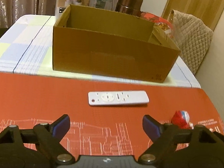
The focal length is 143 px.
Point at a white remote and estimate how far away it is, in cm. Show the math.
Pixel: (118, 98)
Edge pixels: (88, 98), (148, 97)
Apparent span = √((148 − 88)² + (98 − 97)²) = 60 px
Physical span ≈ 14.8 cm
Depth = focal length × physical span / apparent span = 143 × 14.8 / 60 = 35.3 cm
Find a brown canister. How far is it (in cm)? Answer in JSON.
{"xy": [130, 3], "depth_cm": 54.9}
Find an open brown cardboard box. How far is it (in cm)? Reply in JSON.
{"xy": [110, 52], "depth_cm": 34.2}
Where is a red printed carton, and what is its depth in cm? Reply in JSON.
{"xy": [14, 94], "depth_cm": 28.2}
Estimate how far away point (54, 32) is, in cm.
29.1
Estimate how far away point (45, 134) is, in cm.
8.3
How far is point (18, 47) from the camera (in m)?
0.40
